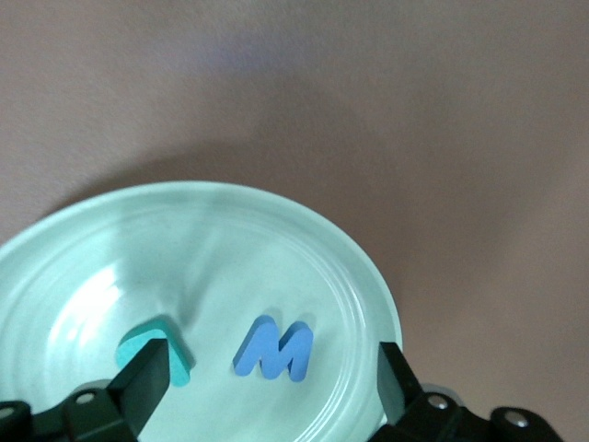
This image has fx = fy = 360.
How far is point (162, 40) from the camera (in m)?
0.14
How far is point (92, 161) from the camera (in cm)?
14.5
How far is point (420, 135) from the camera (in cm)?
17.7
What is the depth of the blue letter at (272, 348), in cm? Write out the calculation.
Actual size: about 3.5 cm
Opposite edges: (242, 343), (309, 355)
Size in the image = sqrt((309 - 242)^2 + (355 - 343)^2) = 68 px
Depth = focal length * actual size / size in the image = 360 * 3.5 / 68 = 18.5 cm
